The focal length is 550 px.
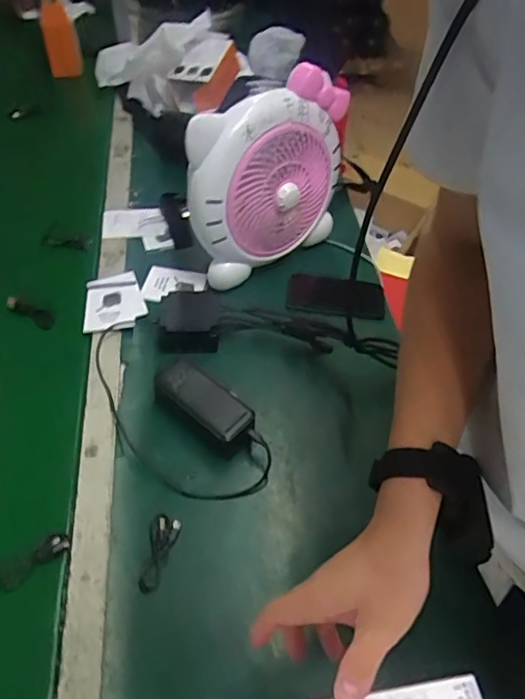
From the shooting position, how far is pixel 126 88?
1.12 meters

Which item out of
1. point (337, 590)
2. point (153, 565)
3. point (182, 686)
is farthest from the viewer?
point (153, 565)

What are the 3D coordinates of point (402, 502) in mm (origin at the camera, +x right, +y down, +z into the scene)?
(97, 106, 383)

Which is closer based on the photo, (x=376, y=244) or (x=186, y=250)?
(x=186, y=250)

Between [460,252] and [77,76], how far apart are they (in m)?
1.11

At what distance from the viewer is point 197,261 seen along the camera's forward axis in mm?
877

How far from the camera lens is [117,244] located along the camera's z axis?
0.88m

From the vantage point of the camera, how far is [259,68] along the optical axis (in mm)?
1087

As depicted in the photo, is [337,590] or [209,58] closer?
[337,590]

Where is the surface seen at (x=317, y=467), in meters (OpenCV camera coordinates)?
(0.066, 0.140, 0.657)

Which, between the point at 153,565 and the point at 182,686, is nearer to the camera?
the point at 182,686

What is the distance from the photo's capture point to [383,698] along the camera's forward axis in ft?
1.14

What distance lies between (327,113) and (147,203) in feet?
1.15

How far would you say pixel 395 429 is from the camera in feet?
1.35

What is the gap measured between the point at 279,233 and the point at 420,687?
1.989 feet

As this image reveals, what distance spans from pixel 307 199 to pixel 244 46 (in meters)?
0.56

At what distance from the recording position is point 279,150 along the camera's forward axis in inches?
28.92

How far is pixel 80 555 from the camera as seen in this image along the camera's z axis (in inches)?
22.83

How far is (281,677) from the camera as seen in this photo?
51.9 cm

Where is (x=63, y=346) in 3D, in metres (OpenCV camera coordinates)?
(-0.281, -0.004, 0.780)

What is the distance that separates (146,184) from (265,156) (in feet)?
1.11

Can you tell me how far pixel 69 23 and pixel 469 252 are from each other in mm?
1049

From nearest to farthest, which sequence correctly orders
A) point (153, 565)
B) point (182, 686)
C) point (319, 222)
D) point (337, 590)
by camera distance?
1. point (337, 590)
2. point (182, 686)
3. point (153, 565)
4. point (319, 222)
